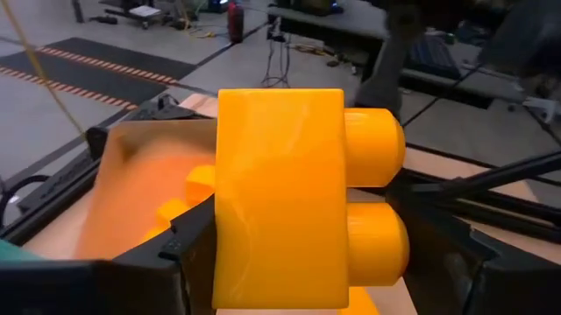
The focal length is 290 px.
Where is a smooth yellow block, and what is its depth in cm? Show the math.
Location: (281, 270)
Endpoints: (216, 199), (344, 199)
Apparent span = 344 − 216 = 128 px
Actual span ≈ 3.7 cm
Depth = focal length × actual span / apparent span = 290 × 3.7 / 128 = 8.4 cm
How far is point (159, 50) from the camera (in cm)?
306.7
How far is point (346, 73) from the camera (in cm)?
322.2
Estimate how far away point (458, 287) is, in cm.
6.7
